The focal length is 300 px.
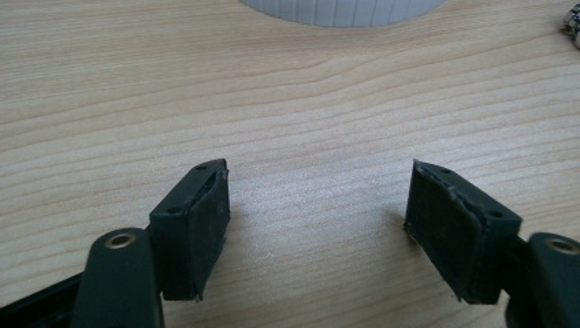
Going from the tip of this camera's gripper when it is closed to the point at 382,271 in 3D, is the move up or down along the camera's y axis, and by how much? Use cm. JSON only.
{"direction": "down", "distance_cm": 2.8}

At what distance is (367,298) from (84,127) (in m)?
0.131

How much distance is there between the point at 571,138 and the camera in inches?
4.87

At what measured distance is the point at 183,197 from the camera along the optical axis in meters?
0.070

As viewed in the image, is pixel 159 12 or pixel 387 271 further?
pixel 159 12

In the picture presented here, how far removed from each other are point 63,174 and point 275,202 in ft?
0.275

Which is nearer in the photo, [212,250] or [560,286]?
[560,286]

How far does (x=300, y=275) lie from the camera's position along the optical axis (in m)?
0.097

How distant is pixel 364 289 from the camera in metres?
0.095

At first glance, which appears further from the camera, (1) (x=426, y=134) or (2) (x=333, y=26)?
(2) (x=333, y=26)

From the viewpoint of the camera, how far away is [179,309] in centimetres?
9.2

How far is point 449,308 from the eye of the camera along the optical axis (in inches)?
3.62

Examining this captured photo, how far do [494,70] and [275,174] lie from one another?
0.120 meters

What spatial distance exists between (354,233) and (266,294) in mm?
36

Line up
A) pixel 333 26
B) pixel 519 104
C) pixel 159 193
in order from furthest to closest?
pixel 333 26
pixel 519 104
pixel 159 193

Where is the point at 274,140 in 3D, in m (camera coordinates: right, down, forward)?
(-0.007, -0.010, 0.123)

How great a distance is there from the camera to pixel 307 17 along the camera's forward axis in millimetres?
158

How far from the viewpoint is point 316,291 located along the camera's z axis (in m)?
0.094

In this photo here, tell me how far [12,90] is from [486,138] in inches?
8.35

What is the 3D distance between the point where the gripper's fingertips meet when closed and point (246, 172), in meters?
0.027

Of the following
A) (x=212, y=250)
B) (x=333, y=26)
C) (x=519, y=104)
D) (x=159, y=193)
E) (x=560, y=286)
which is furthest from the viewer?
(x=333, y=26)

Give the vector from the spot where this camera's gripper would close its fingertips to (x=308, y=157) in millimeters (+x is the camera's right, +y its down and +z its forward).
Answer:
(-2, -10, 6)

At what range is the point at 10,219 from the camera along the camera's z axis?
0.106 m

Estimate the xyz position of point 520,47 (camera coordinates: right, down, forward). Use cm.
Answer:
(11.9, -6.1, 15.3)

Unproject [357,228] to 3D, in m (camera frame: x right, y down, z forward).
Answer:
(0.024, 0.023, 0.105)

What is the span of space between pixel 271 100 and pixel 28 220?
0.337 feet

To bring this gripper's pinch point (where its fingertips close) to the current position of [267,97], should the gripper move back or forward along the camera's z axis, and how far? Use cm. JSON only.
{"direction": "forward", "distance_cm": 2.1}
